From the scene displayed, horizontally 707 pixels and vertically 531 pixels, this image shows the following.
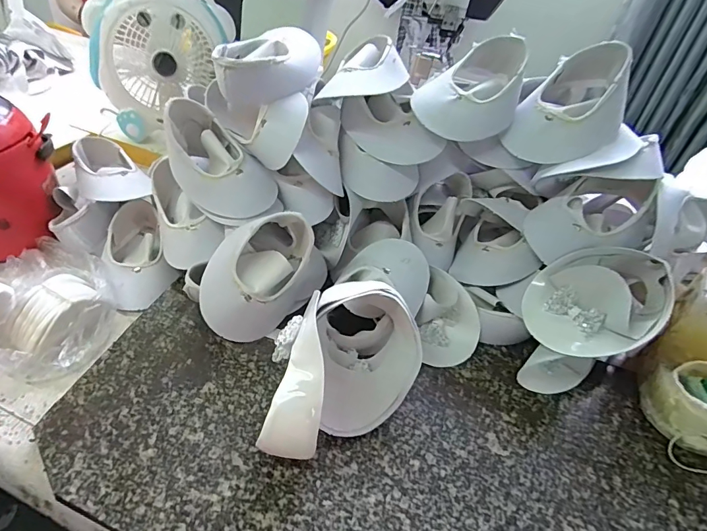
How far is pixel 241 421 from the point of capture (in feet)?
1.36

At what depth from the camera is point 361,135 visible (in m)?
0.54

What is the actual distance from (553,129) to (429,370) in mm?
314

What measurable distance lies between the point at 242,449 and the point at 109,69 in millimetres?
675

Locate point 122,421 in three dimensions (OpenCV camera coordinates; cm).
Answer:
(-22.6, 15.3, 39.2)

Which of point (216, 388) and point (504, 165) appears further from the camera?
point (504, 165)

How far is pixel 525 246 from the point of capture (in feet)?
1.78

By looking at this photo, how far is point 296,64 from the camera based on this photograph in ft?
1.60

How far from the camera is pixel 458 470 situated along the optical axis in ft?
1.37

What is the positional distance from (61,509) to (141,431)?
93 millimetres

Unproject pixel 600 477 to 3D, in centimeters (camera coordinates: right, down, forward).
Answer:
(23.9, 20.7, 44.2)

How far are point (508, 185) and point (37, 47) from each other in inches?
44.23

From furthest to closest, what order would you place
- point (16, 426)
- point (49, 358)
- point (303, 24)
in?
point (303, 24) > point (49, 358) > point (16, 426)

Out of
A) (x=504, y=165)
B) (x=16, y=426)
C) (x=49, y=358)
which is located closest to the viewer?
(x=16, y=426)

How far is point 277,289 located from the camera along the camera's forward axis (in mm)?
480

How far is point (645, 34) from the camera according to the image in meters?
1.57

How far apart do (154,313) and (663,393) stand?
0.57m

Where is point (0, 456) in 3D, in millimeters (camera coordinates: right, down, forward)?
(-334, 181, 367)

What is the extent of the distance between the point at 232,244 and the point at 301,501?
0.887 ft

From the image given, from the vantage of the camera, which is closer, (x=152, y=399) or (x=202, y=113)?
(x=152, y=399)

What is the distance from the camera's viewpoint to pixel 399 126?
541 mm

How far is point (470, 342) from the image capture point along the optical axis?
0.53 meters

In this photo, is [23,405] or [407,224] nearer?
[23,405]
